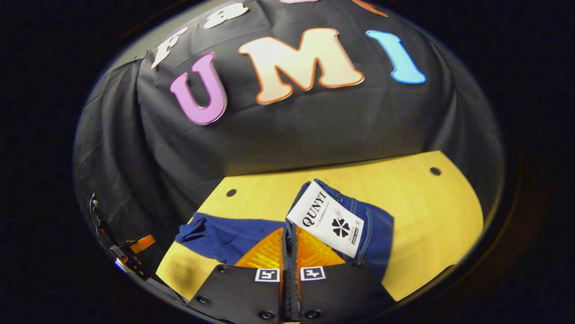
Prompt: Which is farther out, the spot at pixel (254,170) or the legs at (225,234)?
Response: the spot at pixel (254,170)

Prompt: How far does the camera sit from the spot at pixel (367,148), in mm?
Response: 490 mm

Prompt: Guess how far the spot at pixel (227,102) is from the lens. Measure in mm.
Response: 444 mm

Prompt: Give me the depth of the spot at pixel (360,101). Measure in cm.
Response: 39.0 cm

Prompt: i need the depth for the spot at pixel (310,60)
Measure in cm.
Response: 33.1 cm

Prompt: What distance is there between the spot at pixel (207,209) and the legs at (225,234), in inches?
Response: 8.4 in

